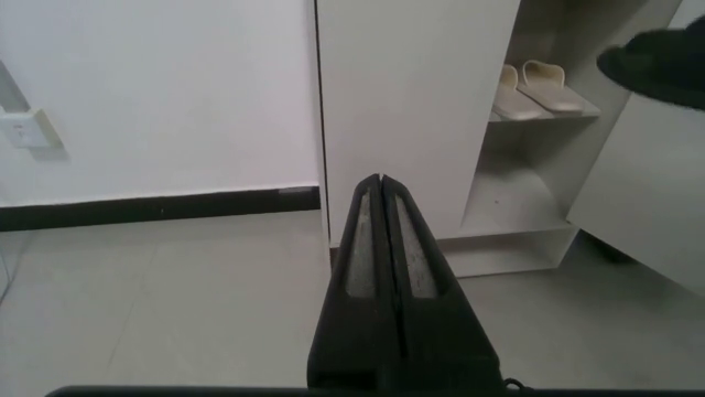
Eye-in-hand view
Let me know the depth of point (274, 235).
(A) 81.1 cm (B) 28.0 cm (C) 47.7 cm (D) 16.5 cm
A

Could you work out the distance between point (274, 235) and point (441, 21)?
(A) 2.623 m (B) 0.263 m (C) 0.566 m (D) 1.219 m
C

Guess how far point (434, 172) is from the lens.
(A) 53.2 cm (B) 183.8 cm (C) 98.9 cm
A

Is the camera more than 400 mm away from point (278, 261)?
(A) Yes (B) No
A

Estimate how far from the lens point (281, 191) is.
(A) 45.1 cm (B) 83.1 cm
B

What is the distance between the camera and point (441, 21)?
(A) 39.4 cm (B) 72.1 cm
A

